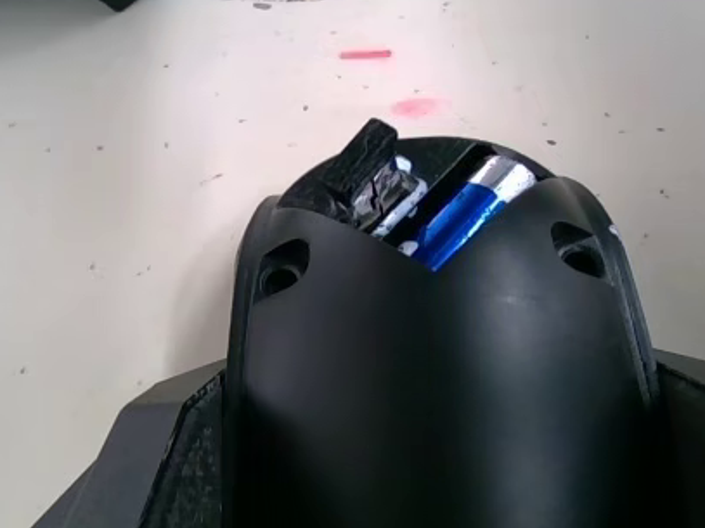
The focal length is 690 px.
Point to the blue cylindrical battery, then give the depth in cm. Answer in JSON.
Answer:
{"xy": [459, 218], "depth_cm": 9.9}

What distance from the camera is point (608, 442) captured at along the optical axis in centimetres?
7.8

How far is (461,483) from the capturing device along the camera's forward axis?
7.5cm

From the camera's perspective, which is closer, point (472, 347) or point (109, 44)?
point (472, 347)

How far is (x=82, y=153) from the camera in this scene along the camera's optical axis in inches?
5.69

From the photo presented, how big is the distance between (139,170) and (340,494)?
8.9 cm

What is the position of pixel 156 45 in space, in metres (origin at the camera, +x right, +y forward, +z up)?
(-0.046, 0.162, 0.051)

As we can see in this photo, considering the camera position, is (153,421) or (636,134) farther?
(636,134)

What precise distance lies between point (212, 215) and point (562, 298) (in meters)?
0.071

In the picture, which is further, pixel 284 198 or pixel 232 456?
pixel 284 198

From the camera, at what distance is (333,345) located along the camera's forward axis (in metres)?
0.087

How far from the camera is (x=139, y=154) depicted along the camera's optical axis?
14.3 centimetres

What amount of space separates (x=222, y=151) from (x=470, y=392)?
0.272ft

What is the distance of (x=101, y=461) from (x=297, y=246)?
45mm

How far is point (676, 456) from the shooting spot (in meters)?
0.080

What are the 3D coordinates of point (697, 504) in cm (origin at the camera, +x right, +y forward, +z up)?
(3.9, 7.4, -2.7)

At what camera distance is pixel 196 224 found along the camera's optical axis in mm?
132

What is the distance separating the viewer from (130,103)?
0.152 metres
